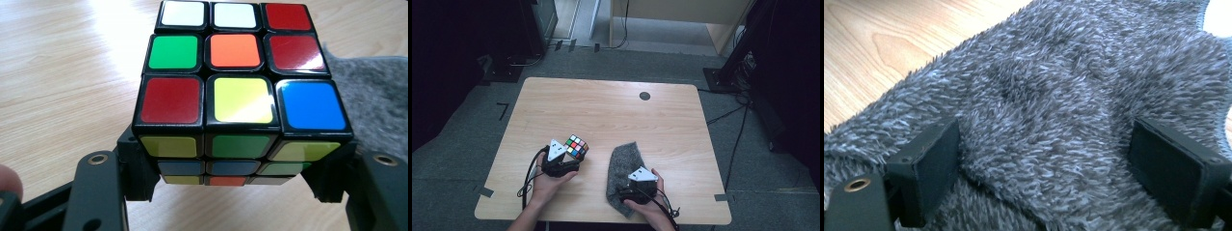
Query: the grey cloth at [375, 96] or the cube at [231, 91] nearer to camera
Result: cube
Query: Quick one: how much further out is the point at [127, 167] than the point at [273, 133] (millimetres)? Just the number.
Result: 23
Query: Do you think the point at [253, 207] or the point at [181, 111] is closer to the camera?
Result: point at [181, 111]
Query: Find the distance between the point at [385, 88] and the camera. Measure in millimetres. Just the number.
Result: 201
Query: checking depth order, the point at [34, 95] or the point at [275, 211] nearer the camera?
Result: point at [275, 211]
Query: I need the actual distance from the cube at [231, 91] to the grey cloth at [375, 96], not the on-screen one. Measure in millimetres. Just the number.
Result: 218
Query: how far is it the point at [253, 207] to the point at [275, 211]
Measure in millimetres. Just the number.
Result: 15
Query: How much distance lies between the point at [273, 133] and the point at [181, 111], point to point (millimetres)? Just the number.
Result: 23
